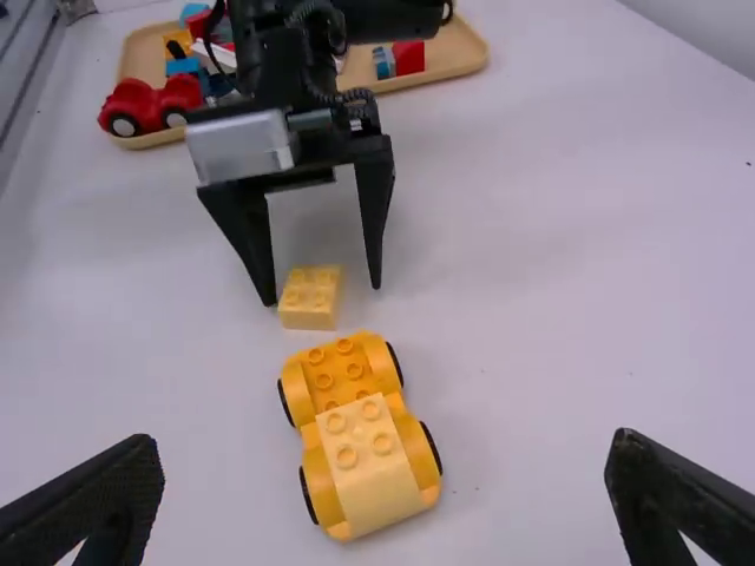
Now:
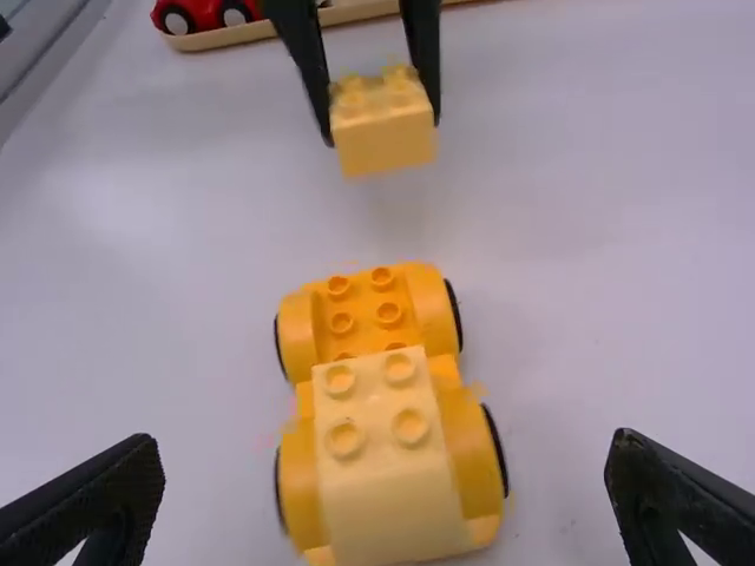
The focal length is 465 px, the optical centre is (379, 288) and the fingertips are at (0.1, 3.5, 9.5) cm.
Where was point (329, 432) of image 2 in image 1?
[336, 453]
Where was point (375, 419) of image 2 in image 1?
[361, 442]
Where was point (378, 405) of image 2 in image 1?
[361, 433]
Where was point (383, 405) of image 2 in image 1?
[364, 433]
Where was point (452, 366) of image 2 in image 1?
[399, 399]
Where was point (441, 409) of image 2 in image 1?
[398, 430]
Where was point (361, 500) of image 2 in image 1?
[361, 490]
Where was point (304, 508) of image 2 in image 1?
[326, 501]
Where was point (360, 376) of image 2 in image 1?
[347, 418]
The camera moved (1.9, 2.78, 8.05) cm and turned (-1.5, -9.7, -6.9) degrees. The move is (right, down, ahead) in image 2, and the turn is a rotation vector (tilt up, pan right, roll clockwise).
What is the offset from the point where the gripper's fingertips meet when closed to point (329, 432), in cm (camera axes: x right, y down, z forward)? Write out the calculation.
Match in image 1: (336, 453)
Lens distortion: small
Without the rotation = (336, 453) rotated by (1.5, 9.7, 6.9) degrees = (396, 437)
Parallax in x = 396 - 329 = 67 px
Pixels from centre = 396 - 379 = 17 px
Depth = (focal length * move right - pixels from centre * move ahead) / parallax = (465 * 1.9 - 17 * 8.05) / 67 = (883.5 - 136.85) / 67 = 746.65 / 67 = 11.1 cm
Right of the camera = (x - centre x) * depth / focal length = (329 - 379) * 11.1 / 465 = -1.2 cm
Down from the camera = (y - centre y) * depth / focal length = (432 - 288) * 11.1 / 465 = 3.4 cm
Offset = (right, down, depth) - fingertips = (-1.2, 3.4, 11.1) - (0.1, 3.5, 9.5) = (-1.3, -0.1, 1.6) cm
Between the fingers? maybe
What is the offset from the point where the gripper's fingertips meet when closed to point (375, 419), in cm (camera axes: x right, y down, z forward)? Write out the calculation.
Match in image 1: (361, 442)
Lens distortion: small
Without the rotation = (361, 442) rotated by (1.5, 9.7, 6.9) degrees = (422, 431)
Parallax in x = 422 - 375 = 47 px
Pixels from centre = 422 - 379 = 43 px
Depth = (focal length * move right - pixels from centre * move ahead) / parallax = (465 * 1.9 - 43 * 8.05) / 47 = (883.5 - 346.15) / 47 = 537.35 / 47 = 11.4 cm
Right of the camera = (x - centre x) * depth / focal length = (375 - 379) * 11.4 / 465 = -0.1 cm
Down from the camera = (y - centre y) * depth / focal length = (419 - 288) * 11.4 / 465 = 3.2 cm
Offset = (right, down, depth) - fingertips = (-0.1, 3.2, 11.4) - (0.1, 3.5, 9.5) = (-0.2, -0.3, 1.9) cm
Between the fingers? no
